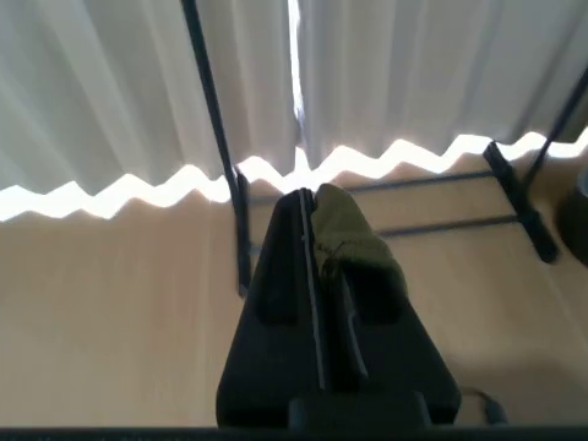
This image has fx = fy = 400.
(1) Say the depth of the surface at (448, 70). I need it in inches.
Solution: 38
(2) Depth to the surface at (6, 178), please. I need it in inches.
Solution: 45
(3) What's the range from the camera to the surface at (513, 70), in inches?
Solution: 40
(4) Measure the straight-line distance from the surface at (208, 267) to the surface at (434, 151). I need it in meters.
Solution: 0.72
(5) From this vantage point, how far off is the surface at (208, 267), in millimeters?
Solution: 1033
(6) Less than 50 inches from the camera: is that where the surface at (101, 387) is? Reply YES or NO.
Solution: YES
